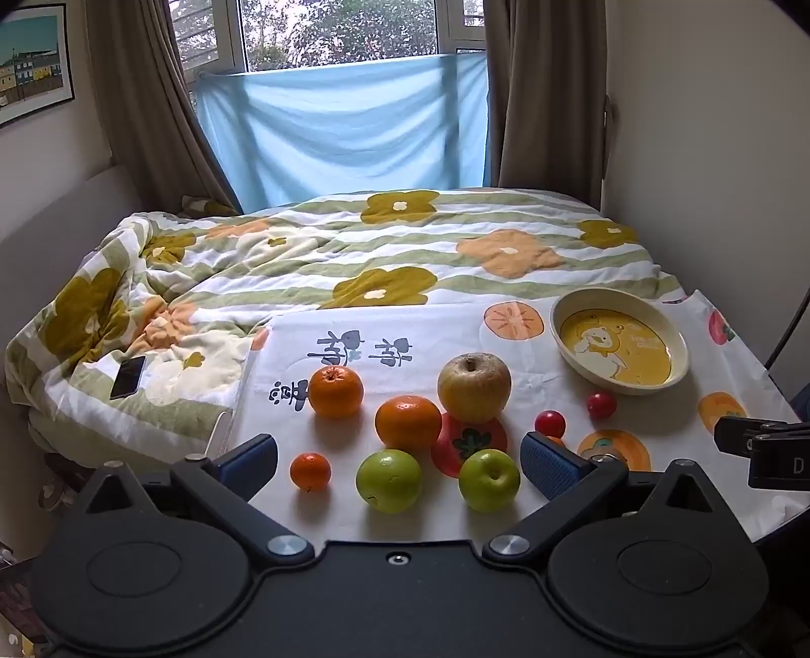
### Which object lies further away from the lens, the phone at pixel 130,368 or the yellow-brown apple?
The phone

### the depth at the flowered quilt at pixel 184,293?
Approx. 99.7 cm

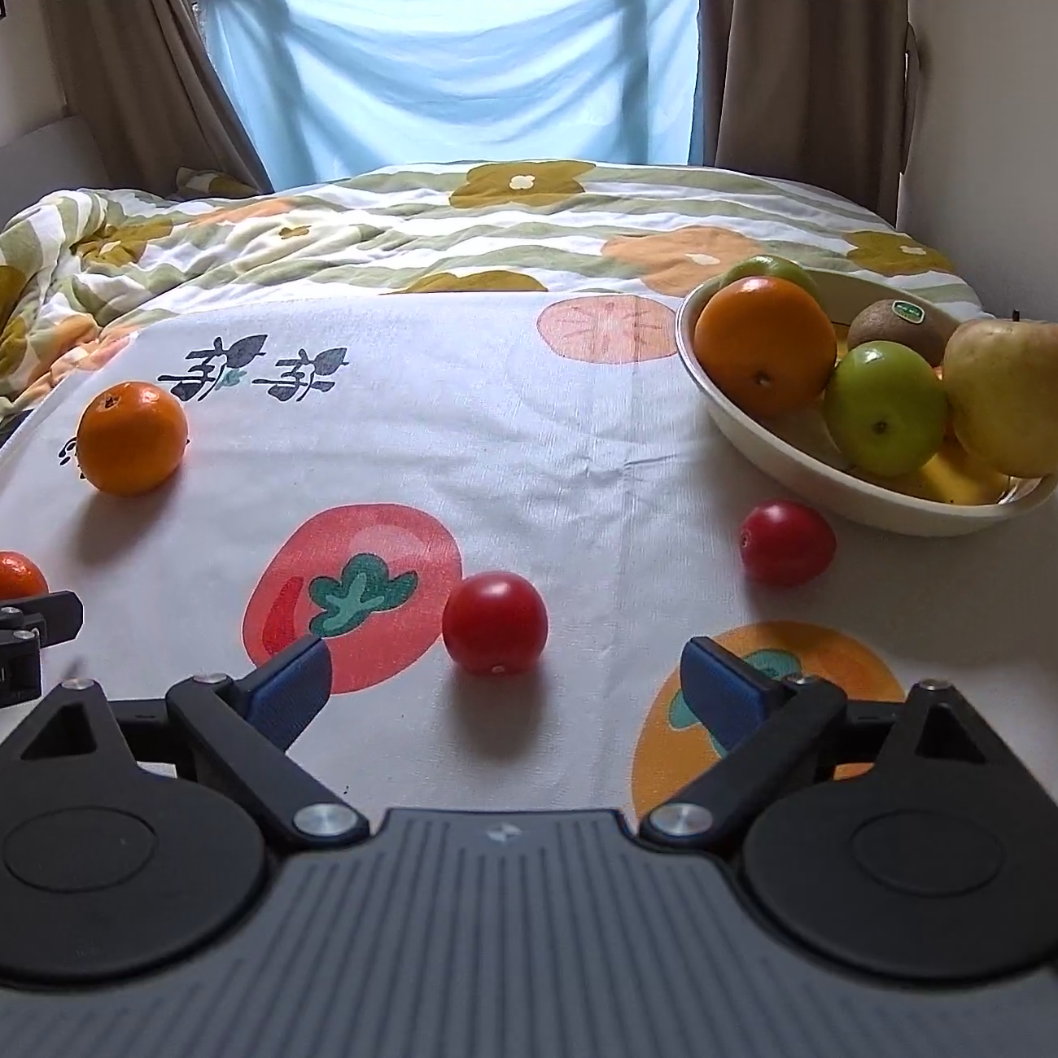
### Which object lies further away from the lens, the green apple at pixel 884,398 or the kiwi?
The kiwi

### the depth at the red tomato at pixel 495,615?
Approx. 16.9 cm

